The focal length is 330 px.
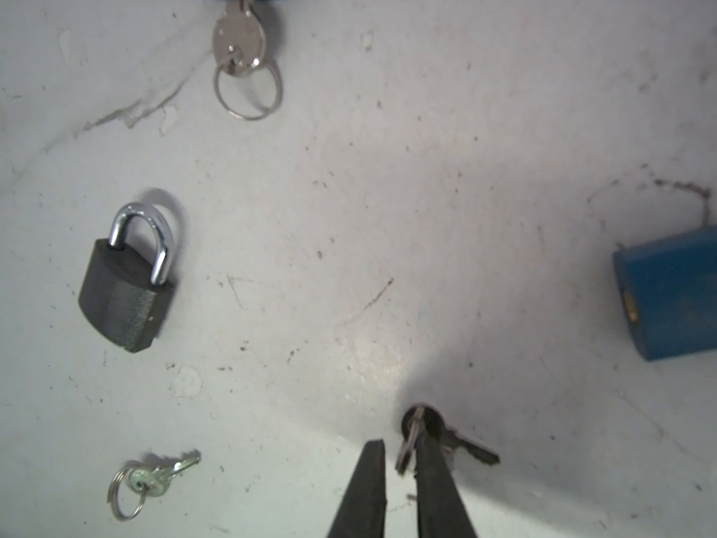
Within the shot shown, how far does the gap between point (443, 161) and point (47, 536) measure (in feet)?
0.92

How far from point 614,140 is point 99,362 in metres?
0.21

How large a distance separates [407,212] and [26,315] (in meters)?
0.20

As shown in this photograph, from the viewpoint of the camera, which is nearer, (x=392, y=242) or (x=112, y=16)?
(x=392, y=242)

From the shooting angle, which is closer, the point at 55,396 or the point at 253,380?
the point at 253,380

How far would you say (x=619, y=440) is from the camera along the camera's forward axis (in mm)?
81

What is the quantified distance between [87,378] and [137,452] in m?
0.04

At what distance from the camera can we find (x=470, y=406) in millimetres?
96

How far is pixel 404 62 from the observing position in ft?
0.29

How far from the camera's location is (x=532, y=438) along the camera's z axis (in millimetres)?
90

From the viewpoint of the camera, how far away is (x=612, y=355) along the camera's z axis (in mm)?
79

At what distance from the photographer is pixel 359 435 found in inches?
4.47

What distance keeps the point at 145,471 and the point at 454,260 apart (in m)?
0.16

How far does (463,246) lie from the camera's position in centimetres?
9.0

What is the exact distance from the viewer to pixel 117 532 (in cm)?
18.0

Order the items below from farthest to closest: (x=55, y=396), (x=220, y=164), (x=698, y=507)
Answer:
(x=55, y=396) > (x=220, y=164) > (x=698, y=507)

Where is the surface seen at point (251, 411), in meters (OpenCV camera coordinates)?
(-0.039, 0.050, 0.131)

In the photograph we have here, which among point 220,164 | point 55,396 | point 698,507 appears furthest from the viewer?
point 55,396

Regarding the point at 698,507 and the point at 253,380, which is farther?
the point at 253,380

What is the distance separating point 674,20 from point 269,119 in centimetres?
10.6

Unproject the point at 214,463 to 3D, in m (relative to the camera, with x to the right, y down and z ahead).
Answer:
(-0.057, 0.074, 0.144)

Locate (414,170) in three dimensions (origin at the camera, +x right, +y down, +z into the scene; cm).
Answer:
(1.6, -2.6, 9.2)

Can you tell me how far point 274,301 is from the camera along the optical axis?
0.12m
